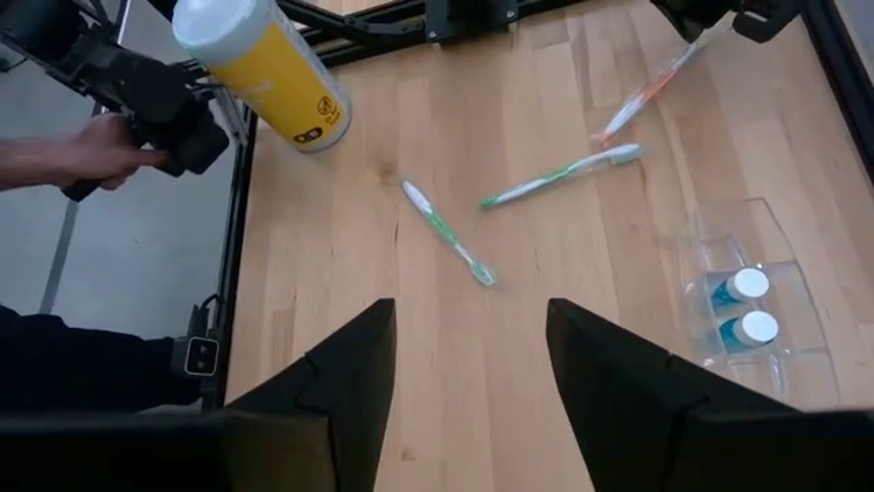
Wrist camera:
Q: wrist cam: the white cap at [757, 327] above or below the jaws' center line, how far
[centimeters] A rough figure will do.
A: Down: 12 cm
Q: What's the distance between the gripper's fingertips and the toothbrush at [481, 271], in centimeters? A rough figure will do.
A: 39 cm
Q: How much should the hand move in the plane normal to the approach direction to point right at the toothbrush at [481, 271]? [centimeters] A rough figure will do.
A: Right: 4 cm / down: 15 cm
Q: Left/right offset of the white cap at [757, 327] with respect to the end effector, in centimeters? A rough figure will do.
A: Right: 23 cm
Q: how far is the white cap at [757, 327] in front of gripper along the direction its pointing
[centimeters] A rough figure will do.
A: 19 cm
